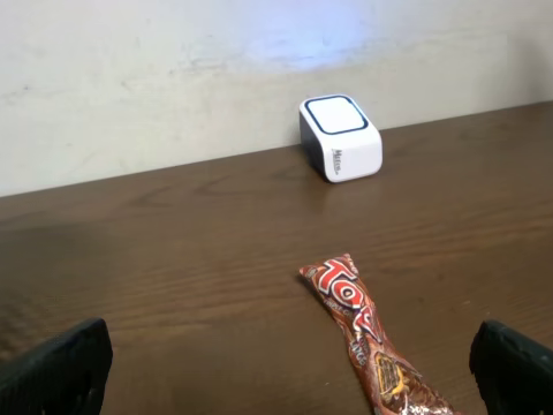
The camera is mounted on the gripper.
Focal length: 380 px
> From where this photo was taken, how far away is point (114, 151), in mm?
~569 millimetres
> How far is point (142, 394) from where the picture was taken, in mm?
~270 millimetres
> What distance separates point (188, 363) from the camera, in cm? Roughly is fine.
~29 centimetres
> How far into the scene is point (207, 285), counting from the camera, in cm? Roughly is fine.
~36 centimetres
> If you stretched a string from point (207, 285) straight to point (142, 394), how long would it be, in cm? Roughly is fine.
~11 centimetres
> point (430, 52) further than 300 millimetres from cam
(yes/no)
yes
